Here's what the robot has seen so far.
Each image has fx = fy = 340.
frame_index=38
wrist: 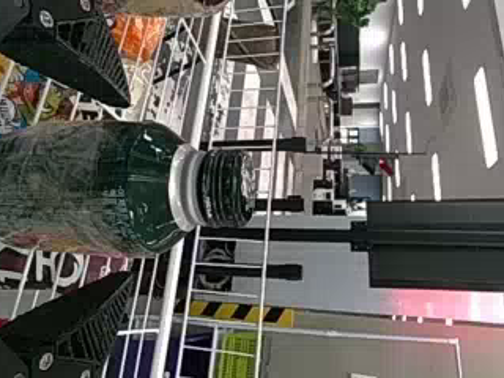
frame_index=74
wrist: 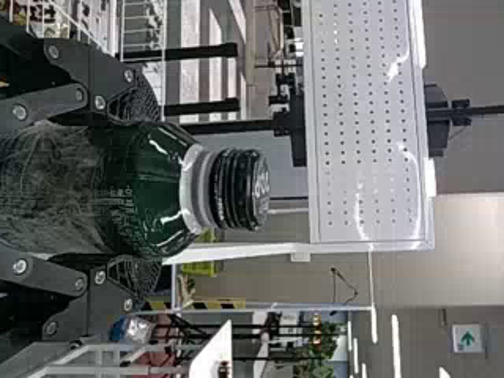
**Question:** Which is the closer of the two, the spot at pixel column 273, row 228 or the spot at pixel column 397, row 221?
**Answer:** spot at pixel column 397, row 221

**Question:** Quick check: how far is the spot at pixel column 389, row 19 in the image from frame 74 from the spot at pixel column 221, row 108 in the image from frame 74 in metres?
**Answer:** 1.33

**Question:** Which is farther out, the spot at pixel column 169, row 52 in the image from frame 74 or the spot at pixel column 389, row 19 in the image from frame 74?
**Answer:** spot at pixel column 169, row 52 in the image from frame 74

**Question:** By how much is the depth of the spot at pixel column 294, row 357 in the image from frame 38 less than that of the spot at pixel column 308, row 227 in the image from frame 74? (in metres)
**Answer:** 0.35

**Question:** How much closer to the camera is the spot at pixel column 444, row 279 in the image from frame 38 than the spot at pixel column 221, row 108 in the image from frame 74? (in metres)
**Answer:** 0.65

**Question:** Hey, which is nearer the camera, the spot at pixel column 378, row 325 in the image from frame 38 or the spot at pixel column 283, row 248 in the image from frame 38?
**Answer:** spot at pixel column 378, row 325 in the image from frame 38

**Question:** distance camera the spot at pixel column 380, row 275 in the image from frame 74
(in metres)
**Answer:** 2.00

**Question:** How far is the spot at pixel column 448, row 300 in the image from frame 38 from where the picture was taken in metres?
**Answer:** 1.76

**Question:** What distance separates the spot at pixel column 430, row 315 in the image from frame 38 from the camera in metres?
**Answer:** 1.74

